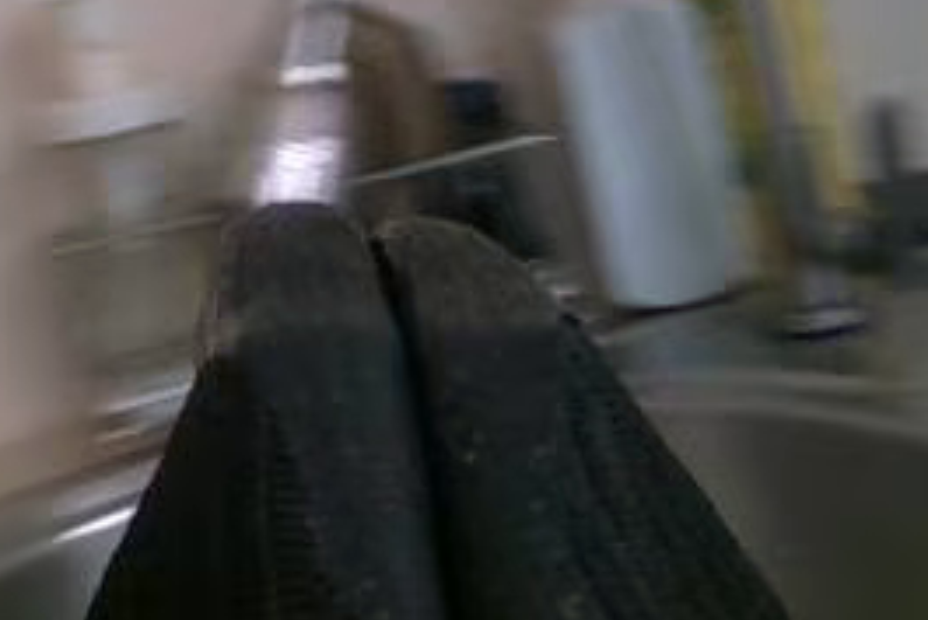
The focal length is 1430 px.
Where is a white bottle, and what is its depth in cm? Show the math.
Position in the image: (632, 50)
Endpoints: (559, 93), (709, 58)
Apparent span = √((709 - 559)² + (93 - 58)²) = 154 px
Actual span ≈ 5.7 cm
Depth = focal length × actual span / apparent span = 1430 × 5.7 / 154 = 52.9 cm
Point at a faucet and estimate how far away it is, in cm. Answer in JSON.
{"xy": [295, 148], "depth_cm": 34.4}
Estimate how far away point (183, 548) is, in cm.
6.5
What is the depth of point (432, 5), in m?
0.596
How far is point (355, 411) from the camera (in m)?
0.068
